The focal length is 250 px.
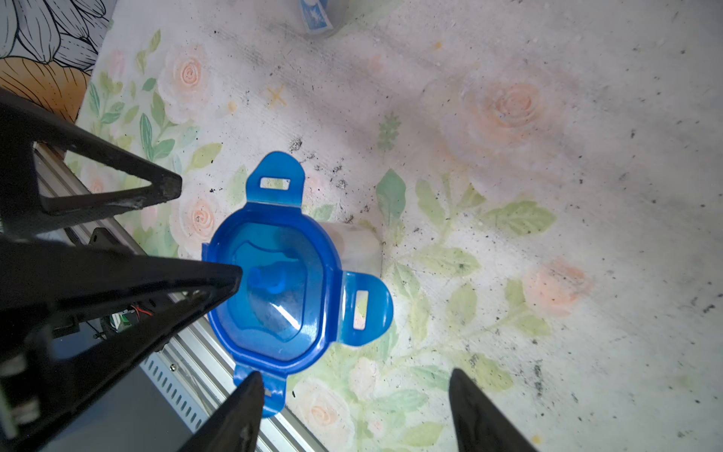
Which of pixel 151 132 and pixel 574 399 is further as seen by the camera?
pixel 151 132

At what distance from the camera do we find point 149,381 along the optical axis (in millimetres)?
377

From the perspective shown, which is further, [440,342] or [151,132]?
[151,132]

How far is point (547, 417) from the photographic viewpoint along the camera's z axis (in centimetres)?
22.9

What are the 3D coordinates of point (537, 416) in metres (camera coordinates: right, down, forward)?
(0.167, 0.154, 0.231)

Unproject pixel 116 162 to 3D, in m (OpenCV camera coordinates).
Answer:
(-0.138, -0.040, 0.147)

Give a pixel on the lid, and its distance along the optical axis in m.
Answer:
[273, 293], 0.144 m

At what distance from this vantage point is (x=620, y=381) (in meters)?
0.212

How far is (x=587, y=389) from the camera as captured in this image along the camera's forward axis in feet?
0.718

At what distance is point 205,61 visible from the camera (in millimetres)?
323

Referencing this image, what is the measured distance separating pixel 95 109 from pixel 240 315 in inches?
18.38

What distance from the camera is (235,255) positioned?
150 millimetres

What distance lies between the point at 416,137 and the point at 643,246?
0.667 feet

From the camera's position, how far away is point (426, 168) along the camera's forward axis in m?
0.250

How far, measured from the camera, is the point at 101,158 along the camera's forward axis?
0.463 feet

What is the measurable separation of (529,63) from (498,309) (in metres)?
0.205

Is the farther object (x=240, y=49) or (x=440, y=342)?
(x=240, y=49)

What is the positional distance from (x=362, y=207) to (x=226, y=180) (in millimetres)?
183
